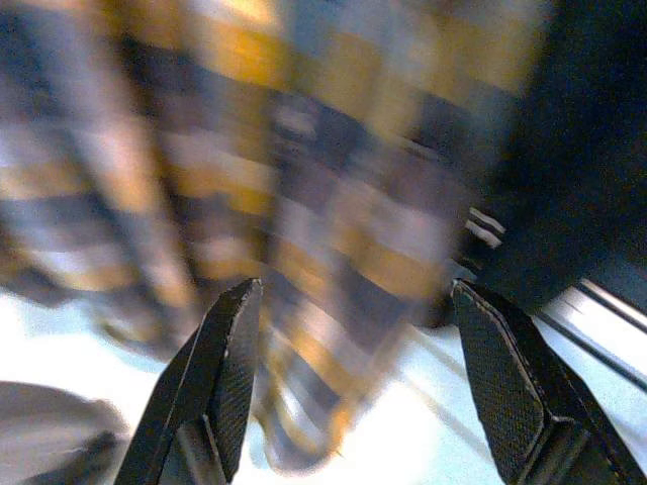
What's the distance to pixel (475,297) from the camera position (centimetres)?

9.7 centimetres.

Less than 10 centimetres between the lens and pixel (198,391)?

Yes.

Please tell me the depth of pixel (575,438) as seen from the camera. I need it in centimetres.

6.6 centimetres.

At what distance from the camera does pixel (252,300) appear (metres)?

0.101 metres.

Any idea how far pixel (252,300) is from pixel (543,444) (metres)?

0.066 metres.

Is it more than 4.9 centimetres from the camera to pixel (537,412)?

Yes.

